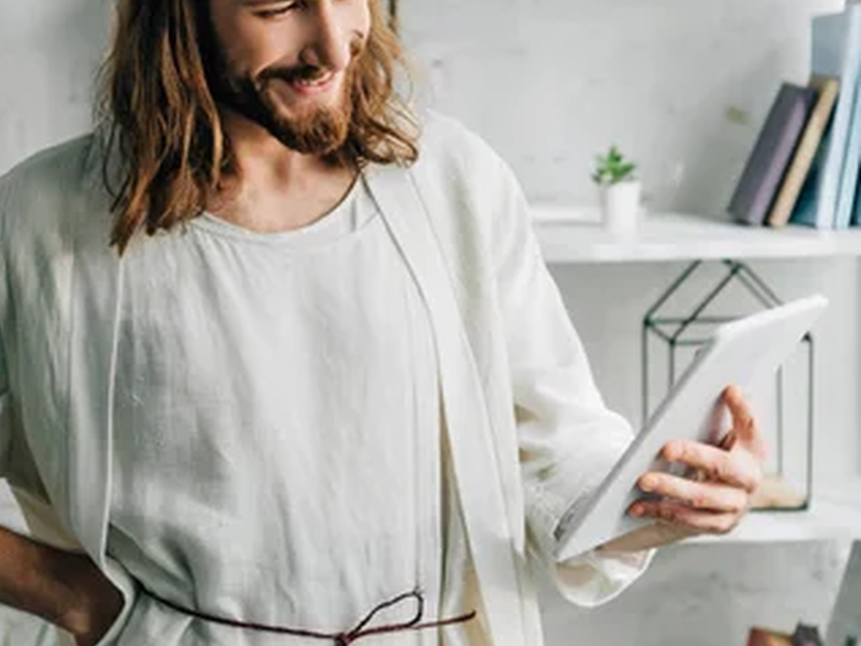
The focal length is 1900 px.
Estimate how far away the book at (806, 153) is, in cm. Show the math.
Endpoints: (829, 77), (779, 228)
Actual size: about 18.6 cm
Apparent size = sqrt((829 - 779)^2 + (228 - 77)^2) = 159 px
Depth = focal length * actual size / apparent size = 1900 * 18.6 / 159 = 222.3 cm
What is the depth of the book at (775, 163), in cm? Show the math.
Endpoints: (803, 84), (741, 226)
Actual size: about 18.3 cm
Apparent size = sqrt((803 - 741)^2 + (226 - 84)^2) = 155 px
Depth = focal length * actual size / apparent size = 1900 * 18.3 / 155 = 224.3 cm
